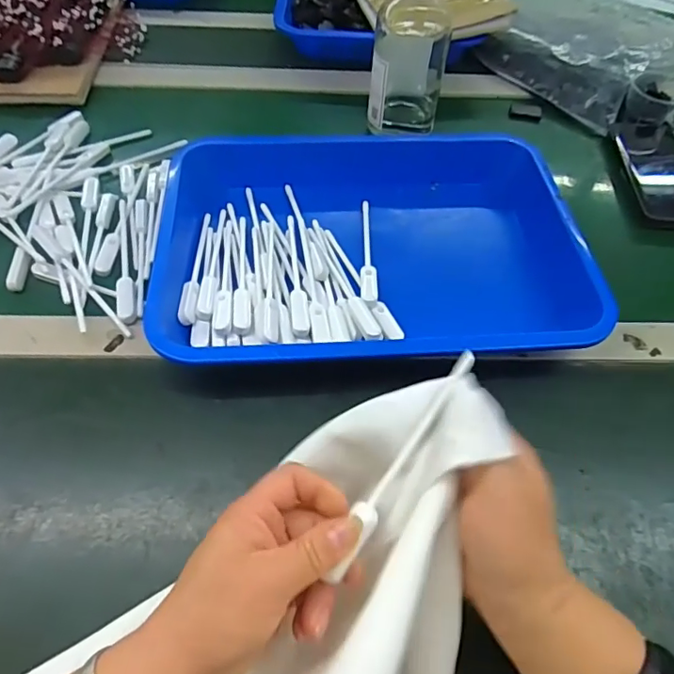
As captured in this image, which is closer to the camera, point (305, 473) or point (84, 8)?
point (305, 473)

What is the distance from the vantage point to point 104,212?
1.647ft

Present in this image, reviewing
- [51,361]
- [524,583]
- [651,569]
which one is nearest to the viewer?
[524,583]

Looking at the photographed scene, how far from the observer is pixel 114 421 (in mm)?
390

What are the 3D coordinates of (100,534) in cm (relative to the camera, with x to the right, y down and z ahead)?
(-15.5, 12.9, 34.3)

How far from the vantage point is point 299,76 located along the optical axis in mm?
640

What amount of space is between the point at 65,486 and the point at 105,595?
0.082 m

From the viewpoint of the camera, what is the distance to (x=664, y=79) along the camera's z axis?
0.659 meters

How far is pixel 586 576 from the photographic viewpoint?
343 mm

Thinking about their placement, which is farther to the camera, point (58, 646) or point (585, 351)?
point (585, 351)

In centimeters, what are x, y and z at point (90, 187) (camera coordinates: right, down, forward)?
(-24.4, -14.8, 51.9)

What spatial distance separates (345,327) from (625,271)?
0.321 meters

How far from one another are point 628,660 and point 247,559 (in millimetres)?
186

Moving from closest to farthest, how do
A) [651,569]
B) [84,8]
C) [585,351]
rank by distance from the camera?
[651,569] < [585,351] < [84,8]

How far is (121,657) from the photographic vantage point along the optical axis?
0.805 ft

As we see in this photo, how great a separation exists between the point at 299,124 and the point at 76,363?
43.8 cm

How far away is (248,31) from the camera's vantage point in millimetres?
746

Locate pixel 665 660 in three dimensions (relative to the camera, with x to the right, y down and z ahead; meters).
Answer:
(0.158, 0.156, 0.252)

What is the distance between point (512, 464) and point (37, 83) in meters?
0.666

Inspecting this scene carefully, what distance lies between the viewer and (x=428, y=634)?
0.932 ft

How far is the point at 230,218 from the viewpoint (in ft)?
1.671

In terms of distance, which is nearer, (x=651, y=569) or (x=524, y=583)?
(x=524, y=583)

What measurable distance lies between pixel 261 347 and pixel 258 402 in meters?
0.055
